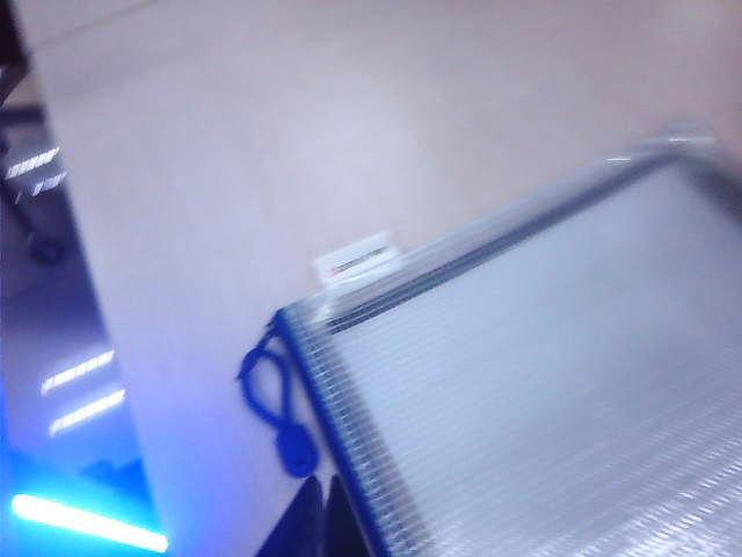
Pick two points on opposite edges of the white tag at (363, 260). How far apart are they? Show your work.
True span: about 4.2 cm
Edges: (319, 279), (397, 247)
Span in pixels = sqrt((397 - 319)^2 + (279 - 247)^2) = 84 px
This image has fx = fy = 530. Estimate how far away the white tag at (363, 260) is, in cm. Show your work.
Depth = focal length * true span / span in pixels = 530 * 4.2 / 84 = 26.5 cm
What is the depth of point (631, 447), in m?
0.210
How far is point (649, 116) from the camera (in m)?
0.285
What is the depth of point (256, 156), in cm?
30.3
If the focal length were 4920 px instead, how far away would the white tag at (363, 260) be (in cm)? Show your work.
Depth = focal length * true span / span in pixels = 4920 * 4.2 / 84 = 246.0 cm
